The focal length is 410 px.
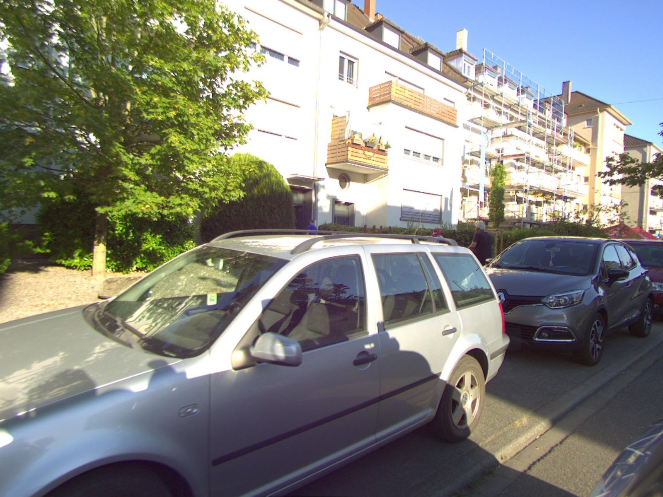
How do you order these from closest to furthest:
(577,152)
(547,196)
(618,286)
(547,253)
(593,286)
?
(593,286), (618,286), (547,253), (547,196), (577,152)

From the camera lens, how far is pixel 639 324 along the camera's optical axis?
692 cm

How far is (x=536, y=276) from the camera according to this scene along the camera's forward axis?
17.8 feet

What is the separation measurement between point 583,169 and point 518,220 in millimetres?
18317

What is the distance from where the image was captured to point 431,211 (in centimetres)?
2198

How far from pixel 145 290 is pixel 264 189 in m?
9.86

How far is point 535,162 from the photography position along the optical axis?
29.0m

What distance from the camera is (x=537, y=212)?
1221 inches

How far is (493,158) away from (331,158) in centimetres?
1511

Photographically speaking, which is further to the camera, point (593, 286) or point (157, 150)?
point (157, 150)

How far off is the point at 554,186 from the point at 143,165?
29577mm

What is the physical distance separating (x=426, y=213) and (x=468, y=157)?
22.9ft

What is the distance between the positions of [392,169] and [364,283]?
54.2 feet

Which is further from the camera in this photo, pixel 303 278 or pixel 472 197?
pixel 472 197

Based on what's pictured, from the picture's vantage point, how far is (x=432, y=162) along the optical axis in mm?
21592

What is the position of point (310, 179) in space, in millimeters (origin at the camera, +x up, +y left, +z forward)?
(2874, 949, 17792)

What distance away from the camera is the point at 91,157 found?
20.6ft

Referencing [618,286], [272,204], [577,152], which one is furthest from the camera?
[577,152]

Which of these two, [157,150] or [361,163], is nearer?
[157,150]

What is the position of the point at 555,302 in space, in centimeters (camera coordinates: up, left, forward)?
(-64, -271, 519)

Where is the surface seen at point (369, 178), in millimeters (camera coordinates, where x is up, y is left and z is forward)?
(3293, -1830, 20133)

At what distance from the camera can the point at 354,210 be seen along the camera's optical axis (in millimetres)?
19807

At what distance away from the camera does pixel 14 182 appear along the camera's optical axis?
5690 mm
